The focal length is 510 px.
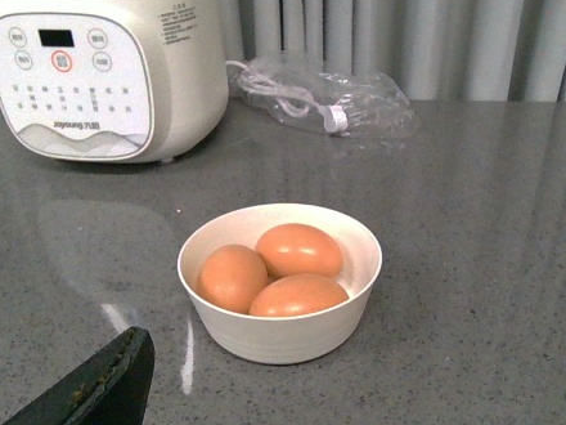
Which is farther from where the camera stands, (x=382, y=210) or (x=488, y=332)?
(x=382, y=210)

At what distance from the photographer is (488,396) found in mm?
262

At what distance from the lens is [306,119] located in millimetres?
638

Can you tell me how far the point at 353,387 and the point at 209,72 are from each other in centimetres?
36.5

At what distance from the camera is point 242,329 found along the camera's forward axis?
26.6 cm

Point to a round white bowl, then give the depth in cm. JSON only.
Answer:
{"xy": [279, 334], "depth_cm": 26.4}

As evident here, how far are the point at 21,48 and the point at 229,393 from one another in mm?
362

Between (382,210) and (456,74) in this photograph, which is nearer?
(382,210)

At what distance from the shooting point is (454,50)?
27.84 inches

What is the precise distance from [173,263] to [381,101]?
33.8cm

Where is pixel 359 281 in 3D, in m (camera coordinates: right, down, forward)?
(0.048, 0.043, 0.316)

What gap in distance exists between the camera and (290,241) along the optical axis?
1.067 feet

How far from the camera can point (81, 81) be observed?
1.518ft

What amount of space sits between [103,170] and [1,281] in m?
0.186

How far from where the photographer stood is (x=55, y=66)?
0.460 meters

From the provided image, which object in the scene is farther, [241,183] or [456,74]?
[456,74]

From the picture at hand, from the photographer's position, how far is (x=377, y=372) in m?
0.280

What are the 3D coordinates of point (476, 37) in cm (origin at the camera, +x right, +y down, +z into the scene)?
(26.5, -23.8, 69.0)
